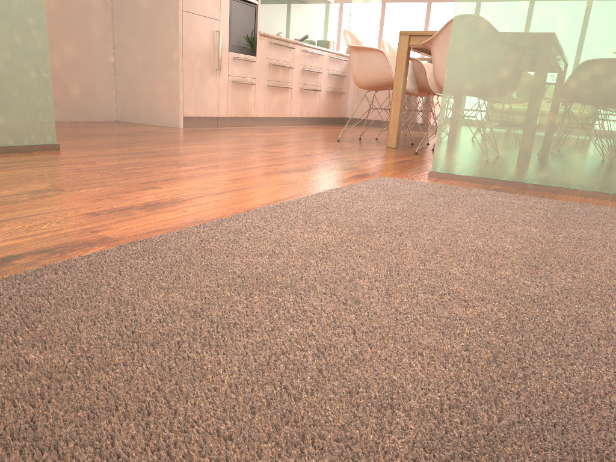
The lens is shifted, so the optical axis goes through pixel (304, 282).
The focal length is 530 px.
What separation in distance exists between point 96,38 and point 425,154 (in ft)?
9.54

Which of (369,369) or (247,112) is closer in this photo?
(369,369)

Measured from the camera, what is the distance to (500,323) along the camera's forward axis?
30.6 inches

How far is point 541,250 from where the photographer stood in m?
1.21

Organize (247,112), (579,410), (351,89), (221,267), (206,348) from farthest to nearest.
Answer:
(351,89) → (247,112) → (221,267) → (206,348) → (579,410)

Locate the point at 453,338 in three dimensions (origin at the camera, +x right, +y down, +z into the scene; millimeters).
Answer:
(202, 76, 716)

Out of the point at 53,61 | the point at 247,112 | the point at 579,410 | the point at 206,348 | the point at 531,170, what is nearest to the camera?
the point at 579,410

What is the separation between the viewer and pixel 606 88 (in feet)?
6.93

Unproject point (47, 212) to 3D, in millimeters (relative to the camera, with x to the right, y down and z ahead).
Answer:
(-644, -177, 1334)

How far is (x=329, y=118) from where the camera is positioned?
701 centimetres

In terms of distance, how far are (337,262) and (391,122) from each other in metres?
3.24

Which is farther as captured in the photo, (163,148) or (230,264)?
(163,148)

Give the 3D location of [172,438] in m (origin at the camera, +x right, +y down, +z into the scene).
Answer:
(-0.12, 0.14, 0.46)

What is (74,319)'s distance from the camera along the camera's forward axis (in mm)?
696

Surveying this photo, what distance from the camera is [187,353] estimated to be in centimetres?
62

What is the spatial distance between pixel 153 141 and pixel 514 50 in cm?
206

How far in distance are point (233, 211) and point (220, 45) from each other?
146 inches

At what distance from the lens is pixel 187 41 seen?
14.3 feet

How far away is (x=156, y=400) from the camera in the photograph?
20.8 inches

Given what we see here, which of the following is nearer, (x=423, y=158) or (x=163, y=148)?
(x=163, y=148)

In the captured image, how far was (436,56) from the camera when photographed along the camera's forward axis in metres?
3.51

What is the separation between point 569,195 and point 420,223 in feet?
3.91

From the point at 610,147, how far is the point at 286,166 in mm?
1377
